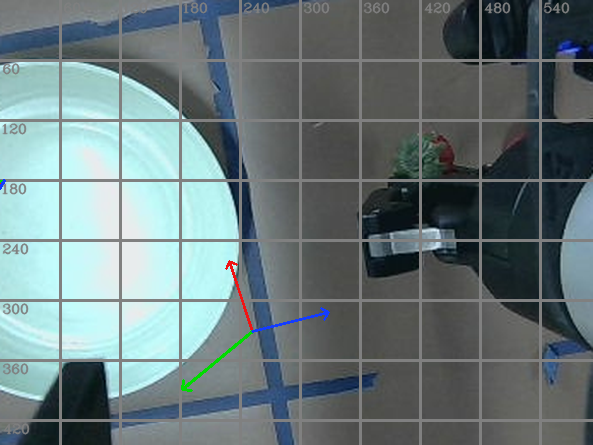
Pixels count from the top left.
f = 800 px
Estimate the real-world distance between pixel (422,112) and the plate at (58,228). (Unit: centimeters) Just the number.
21.8
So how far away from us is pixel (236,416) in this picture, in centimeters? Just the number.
50.5
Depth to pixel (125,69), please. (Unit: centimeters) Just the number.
43.7
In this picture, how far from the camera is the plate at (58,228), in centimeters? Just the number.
45.9
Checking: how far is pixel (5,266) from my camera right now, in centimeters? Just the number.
46.4
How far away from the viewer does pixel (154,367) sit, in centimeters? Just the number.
47.0
